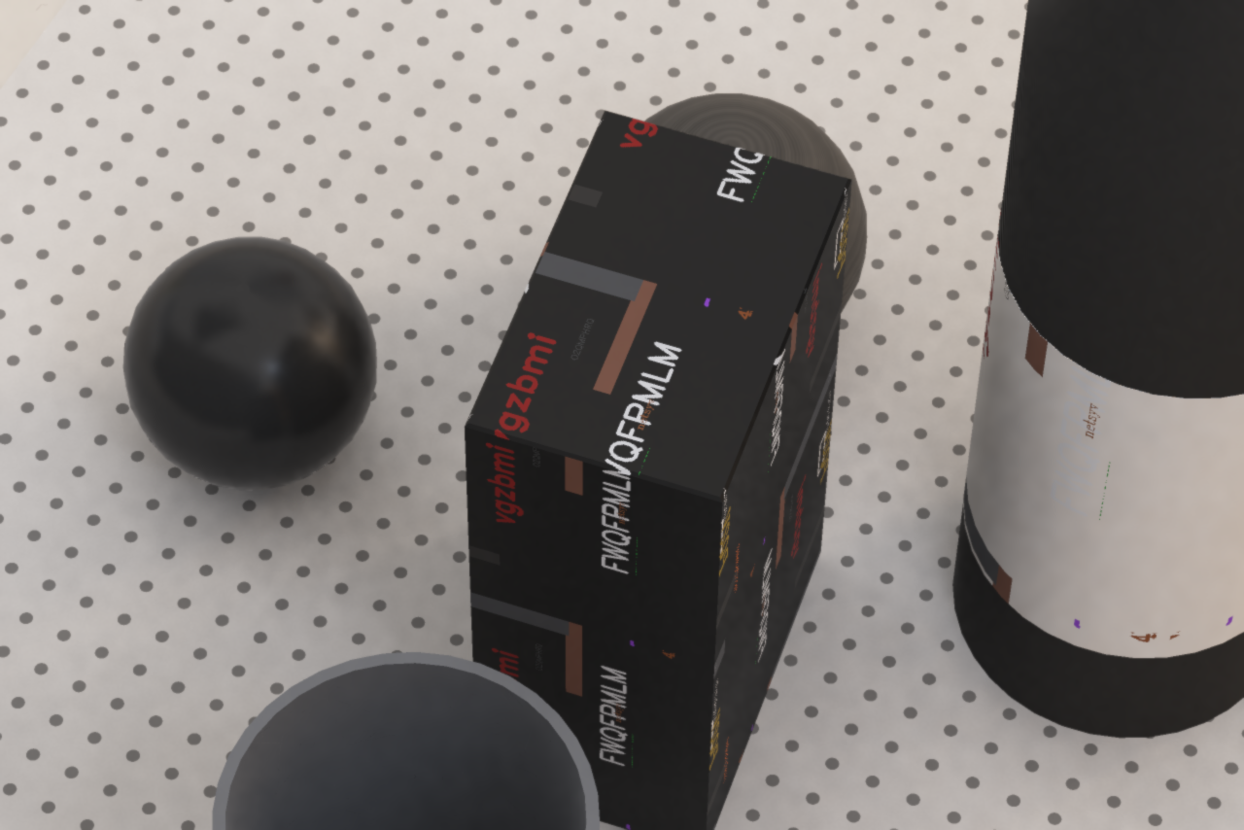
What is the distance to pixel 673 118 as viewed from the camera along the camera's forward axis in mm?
1199

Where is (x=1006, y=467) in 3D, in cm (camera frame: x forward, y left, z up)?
(110.8, -9.4, -1.3)

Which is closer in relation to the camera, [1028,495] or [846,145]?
[1028,495]

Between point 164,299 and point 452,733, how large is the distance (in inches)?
6.46

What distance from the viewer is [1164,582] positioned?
111.0cm

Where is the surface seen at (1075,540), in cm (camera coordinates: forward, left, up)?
(110.5, -11.0, -3.1)

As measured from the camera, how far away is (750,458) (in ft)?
3.41

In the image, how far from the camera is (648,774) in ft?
3.70

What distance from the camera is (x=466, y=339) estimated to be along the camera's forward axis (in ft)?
4.07

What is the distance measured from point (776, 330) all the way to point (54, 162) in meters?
0.31

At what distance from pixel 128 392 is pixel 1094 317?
0.927 ft

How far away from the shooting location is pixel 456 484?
1215mm

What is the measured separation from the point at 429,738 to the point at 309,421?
0.12 m

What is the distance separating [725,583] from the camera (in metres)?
1.06

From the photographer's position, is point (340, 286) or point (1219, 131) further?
point (340, 286)

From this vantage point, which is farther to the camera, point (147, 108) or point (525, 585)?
point (147, 108)

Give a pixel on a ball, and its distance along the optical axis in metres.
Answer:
(250, 363), 1.163 metres

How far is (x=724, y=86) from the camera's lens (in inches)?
50.87
